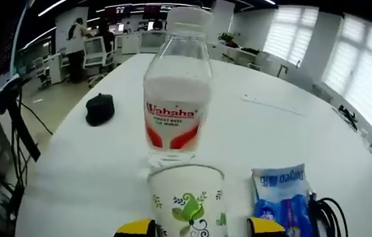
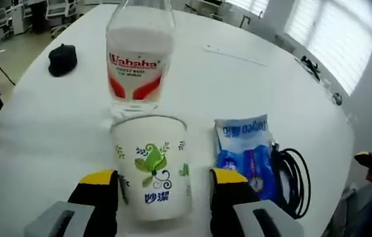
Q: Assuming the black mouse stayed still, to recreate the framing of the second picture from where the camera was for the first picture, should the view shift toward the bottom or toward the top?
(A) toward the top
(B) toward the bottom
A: (B)
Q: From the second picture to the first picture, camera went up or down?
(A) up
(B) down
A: (A)
